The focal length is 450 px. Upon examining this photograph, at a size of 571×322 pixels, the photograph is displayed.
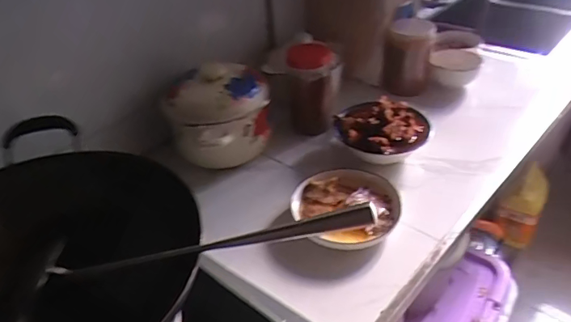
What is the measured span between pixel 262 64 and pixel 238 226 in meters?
0.382

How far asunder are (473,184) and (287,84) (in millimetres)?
421

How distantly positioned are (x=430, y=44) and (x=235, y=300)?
840 mm

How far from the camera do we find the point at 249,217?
908mm

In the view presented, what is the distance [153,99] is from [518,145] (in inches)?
28.94

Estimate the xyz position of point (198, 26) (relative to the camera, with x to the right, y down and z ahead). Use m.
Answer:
(-0.206, -0.319, 1.075)

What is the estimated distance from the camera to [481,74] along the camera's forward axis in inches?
43.34

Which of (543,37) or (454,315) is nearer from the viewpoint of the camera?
(454,315)

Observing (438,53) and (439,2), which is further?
(439,2)

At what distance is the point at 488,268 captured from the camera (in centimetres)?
118.9

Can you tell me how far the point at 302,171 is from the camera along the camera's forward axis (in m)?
0.875

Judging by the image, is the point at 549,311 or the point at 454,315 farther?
the point at 549,311

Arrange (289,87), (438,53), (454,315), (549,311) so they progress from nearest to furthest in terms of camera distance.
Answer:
(289,87)
(454,315)
(438,53)
(549,311)

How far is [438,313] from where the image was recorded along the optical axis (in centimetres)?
107.6

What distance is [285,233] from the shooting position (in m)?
0.455

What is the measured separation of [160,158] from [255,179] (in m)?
0.191

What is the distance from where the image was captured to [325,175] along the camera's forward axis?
0.788m

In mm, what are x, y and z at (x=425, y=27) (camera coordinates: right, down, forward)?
(335, -318, 1084)

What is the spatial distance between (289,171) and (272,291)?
0.960 feet

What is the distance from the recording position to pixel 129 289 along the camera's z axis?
51.6 centimetres

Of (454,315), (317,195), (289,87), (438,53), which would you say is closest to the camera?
(317,195)

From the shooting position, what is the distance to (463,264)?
116.0 cm

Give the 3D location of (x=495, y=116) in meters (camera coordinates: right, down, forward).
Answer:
(0.466, -0.100, 1.007)
